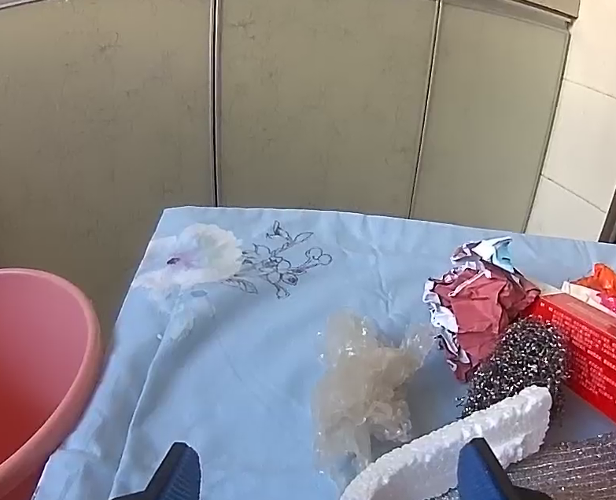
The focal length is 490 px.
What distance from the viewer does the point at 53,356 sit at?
326 millimetres

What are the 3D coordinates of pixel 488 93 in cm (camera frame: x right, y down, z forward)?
(35.8, -33.1, 91.0)

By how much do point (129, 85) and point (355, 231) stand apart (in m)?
0.47

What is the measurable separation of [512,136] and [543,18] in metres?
0.28

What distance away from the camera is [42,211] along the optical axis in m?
0.68

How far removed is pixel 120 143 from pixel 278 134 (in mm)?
255

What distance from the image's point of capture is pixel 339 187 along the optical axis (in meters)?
0.89

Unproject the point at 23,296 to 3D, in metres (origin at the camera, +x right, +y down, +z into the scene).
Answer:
(-0.213, 0.027, 0.317)

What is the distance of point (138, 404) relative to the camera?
0.23 metres

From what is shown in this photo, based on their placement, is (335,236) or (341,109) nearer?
(335,236)

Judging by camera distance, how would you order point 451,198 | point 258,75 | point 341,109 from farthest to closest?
1. point 451,198
2. point 341,109
3. point 258,75

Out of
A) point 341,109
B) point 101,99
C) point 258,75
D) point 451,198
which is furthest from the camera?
point 451,198

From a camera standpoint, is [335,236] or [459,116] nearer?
[335,236]

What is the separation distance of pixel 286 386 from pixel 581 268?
0.28 m

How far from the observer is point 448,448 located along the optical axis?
0.17 m

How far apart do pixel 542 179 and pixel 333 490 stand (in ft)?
3.56

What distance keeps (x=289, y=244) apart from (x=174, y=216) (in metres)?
0.10

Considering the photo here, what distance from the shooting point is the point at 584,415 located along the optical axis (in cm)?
24.1

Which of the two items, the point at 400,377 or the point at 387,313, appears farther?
the point at 387,313

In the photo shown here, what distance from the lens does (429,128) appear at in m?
0.90

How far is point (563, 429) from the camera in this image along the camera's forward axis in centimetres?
23.3

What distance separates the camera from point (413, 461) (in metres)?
0.17

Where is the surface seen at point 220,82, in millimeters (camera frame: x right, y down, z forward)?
(-134, -262, 712)
